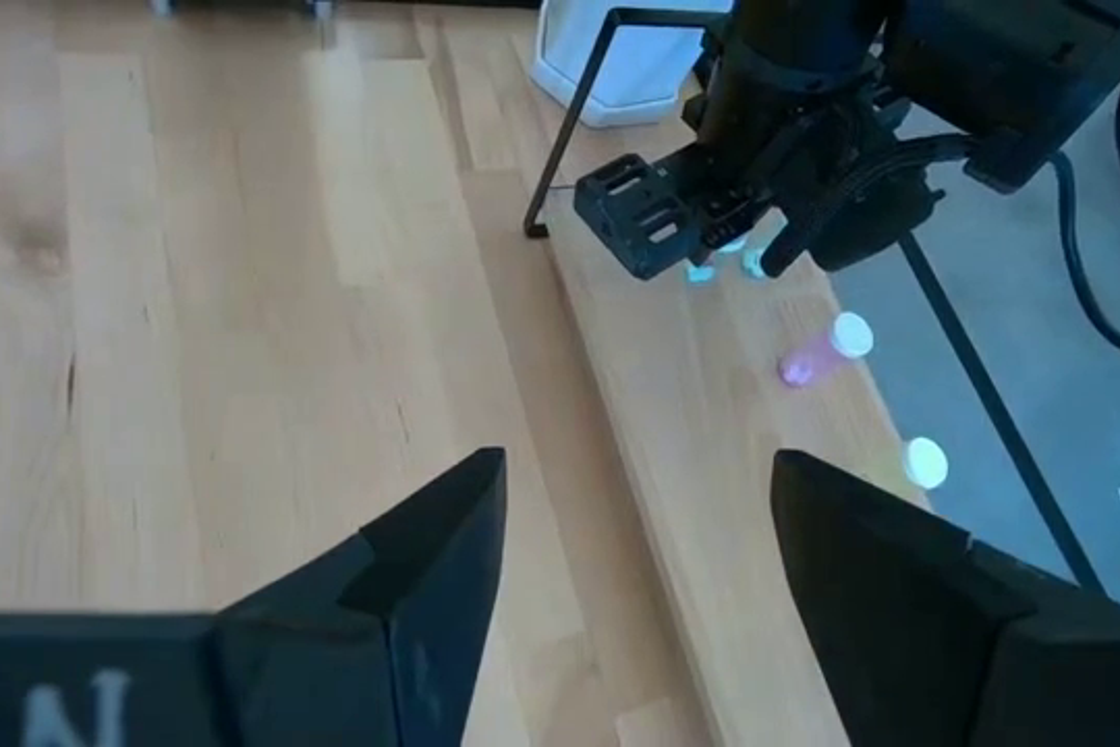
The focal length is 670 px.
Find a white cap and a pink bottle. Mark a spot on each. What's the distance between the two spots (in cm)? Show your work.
White cap: pixel (921, 455), depth ≈ 36.8 cm
Pink bottle: pixel (845, 345), depth ≈ 38.6 cm
Offset across the image ≈ 7.0 cm
Depth offset = 38.6 - 36.8 = 1.8 cm
Straight-line distance = √(offset across the image² + depth offset²) = √(7.0² + 1.8²) = 7.2 cm
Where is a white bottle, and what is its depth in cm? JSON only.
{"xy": [654, 52], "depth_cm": 47.5}
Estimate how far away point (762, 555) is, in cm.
38.3
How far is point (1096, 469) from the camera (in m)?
1.772
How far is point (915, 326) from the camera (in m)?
1.778
